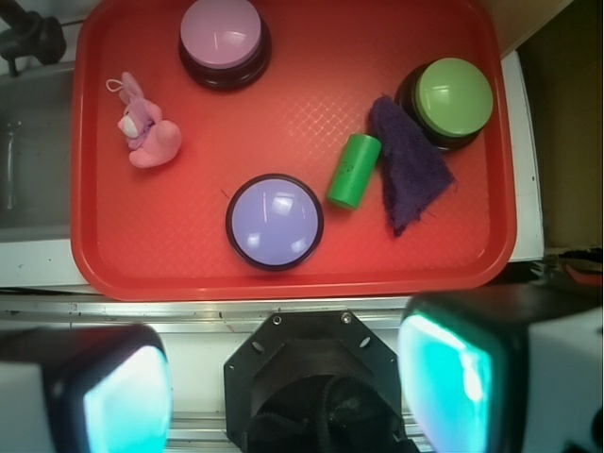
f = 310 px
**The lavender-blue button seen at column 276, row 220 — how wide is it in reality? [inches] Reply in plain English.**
A grasp on the lavender-blue button seen at column 276, row 220 requires a jaw opening of about 3 inches.

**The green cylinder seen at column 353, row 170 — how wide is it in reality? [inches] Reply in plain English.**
A grasp on the green cylinder seen at column 353, row 170 requires a jaw opening of about 1 inch.

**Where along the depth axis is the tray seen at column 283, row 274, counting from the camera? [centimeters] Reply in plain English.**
In camera coordinates, the tray seen at column 283, row 274 has a depth of 28 centimeters.

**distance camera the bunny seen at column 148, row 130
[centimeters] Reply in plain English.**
In camera coordinates, the bunny seen at column 148, row 130 has a depth of 26 centimeters.

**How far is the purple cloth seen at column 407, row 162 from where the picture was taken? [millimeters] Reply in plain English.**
The purple cloth seen at column 407, row 162 sits 267 millimeters from the camera.

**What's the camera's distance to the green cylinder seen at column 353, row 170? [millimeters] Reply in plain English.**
The camera sees the green cylinder seen at column 353, row 170 at a depth of 263 millimeters.

